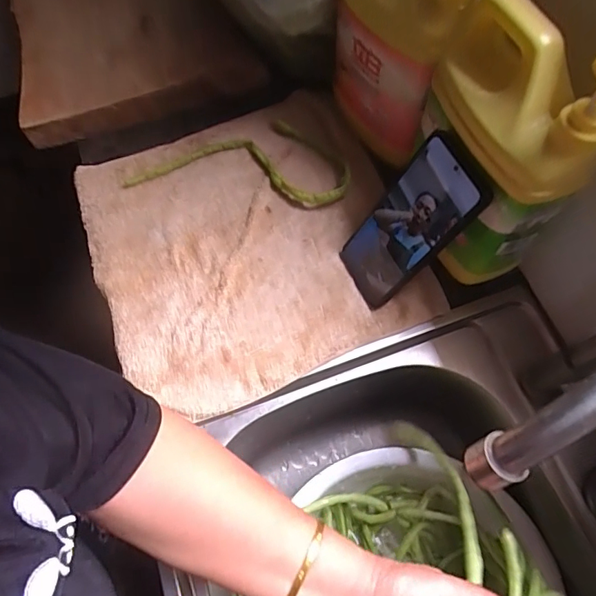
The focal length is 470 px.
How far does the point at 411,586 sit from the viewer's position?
0.999 feet

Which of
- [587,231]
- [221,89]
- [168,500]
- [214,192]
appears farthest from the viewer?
[221,89]

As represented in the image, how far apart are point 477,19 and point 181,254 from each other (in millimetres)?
340

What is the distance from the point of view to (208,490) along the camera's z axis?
300mm

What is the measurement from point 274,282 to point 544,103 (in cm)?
28.1

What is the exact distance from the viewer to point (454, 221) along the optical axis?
376mm

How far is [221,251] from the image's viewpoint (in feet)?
1.642

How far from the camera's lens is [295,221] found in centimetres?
51.2

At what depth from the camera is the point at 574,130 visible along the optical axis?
297mm

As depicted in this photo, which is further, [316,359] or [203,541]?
[316,359]

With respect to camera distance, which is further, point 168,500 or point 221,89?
point 221,89

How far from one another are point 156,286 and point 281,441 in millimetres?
232

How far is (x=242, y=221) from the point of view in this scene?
1.686 ft

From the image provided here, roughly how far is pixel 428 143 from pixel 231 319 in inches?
9.61

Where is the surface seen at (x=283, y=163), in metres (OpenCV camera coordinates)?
(-0.017, -0.155, 0.542)

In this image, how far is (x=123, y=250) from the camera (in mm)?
504

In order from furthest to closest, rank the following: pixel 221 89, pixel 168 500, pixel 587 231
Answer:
pixel 221 89, pixel 587 231, pixel 168 500

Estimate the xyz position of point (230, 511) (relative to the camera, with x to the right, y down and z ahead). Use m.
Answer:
(-0.043, 0.136, 0.301)

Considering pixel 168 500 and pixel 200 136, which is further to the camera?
pixel 200 136

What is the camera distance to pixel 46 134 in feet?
1.779

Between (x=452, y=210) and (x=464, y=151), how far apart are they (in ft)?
0.147

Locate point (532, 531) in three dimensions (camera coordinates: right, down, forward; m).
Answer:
(0.237, 0.236, 0.476)

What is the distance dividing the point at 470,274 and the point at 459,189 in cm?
10.4
